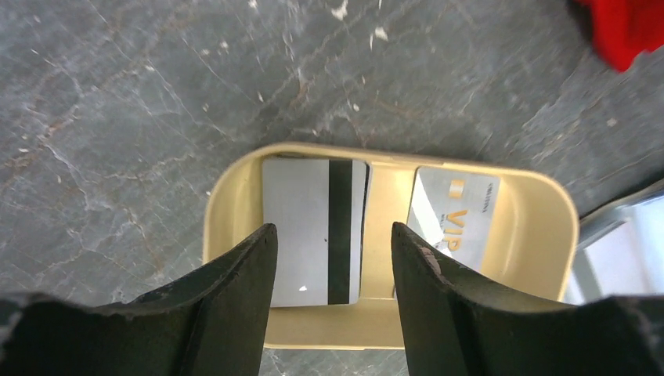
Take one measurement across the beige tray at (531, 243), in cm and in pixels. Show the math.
Real size ≈ 10.4 cm
Edges: (388, 348), (391, 153)
Size in pixels = √((391 - 388)² + (348 - 153)²) = 195 px
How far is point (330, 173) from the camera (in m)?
0.183
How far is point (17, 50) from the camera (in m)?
0.168
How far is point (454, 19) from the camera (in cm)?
19.0
